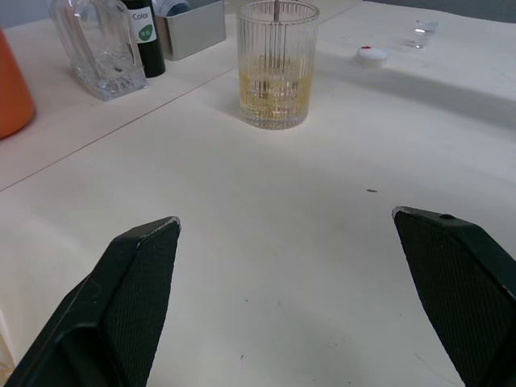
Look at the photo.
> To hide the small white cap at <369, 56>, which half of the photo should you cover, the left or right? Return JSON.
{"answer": "right"}
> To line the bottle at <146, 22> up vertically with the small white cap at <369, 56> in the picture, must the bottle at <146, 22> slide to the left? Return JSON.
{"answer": "no"}
